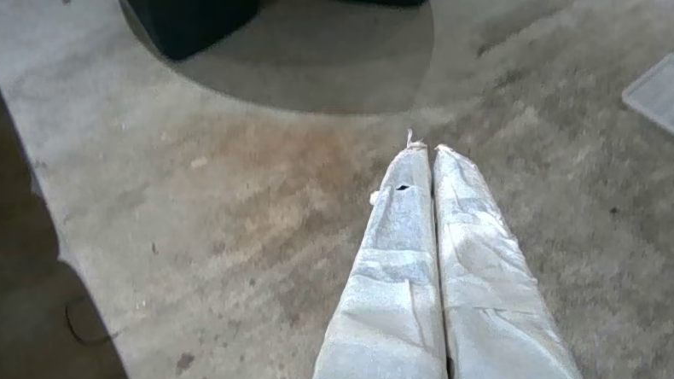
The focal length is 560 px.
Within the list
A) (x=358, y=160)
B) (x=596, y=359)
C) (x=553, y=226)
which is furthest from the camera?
(x=358, y=160)

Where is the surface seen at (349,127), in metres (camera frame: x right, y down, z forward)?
(0.023, -0.111, 0.995)

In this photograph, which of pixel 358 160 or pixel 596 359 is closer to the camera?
pixel 596 359

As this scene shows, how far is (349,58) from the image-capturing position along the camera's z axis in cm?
110.5

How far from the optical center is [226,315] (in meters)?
0.793

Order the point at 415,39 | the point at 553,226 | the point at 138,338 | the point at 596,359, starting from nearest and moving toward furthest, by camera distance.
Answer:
the point at 596,359 < the point at 138,338 < the point at 553,226 < the point at 415,39

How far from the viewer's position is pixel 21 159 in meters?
0.990

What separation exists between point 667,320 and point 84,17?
1250 mm

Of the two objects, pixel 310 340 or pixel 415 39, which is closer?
pixel 310 340

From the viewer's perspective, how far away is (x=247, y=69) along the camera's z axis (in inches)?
43.37

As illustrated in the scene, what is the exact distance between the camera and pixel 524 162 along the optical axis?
92.6 cm

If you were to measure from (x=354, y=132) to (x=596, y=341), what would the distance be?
20.35 inches

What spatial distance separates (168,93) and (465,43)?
0.596 m

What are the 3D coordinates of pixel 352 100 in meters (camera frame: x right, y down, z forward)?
(0.030, -0.166, 1.036)

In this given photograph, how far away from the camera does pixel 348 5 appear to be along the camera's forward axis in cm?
121.2

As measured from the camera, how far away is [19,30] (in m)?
1.208

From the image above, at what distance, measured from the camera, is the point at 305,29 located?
116.6cm

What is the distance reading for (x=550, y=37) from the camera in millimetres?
1120

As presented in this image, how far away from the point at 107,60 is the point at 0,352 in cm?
60.1

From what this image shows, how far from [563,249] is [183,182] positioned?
0.622 meters

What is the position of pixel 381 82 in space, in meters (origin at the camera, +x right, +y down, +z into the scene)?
(0.087, -0.205, 1.061)

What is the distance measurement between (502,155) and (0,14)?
1.104 metres

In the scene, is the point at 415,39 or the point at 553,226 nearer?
the point at 553,226
